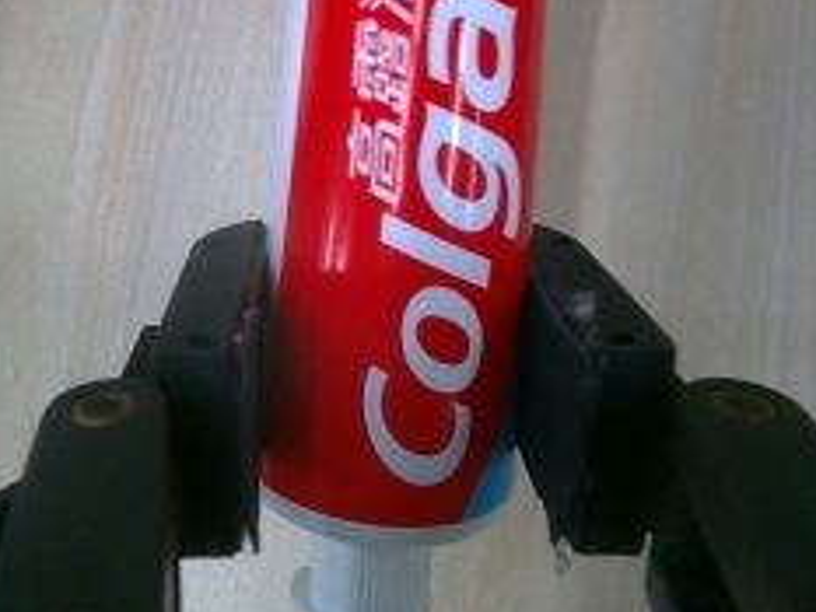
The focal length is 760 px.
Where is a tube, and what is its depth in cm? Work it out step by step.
Location: (408, 131)
Endpoints: (275, 221), (527, 238)
Size in the image = √((527 − 275)² + (238 − 221)²) = 253 px
Physical size ≈ 2.9 cm
Distance = focal length × physical size / size in the image = 760 × 2.9 / 253 = 8.7 cm
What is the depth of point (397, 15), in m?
0.083
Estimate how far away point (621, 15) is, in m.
0.151
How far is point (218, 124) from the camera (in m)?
0.159
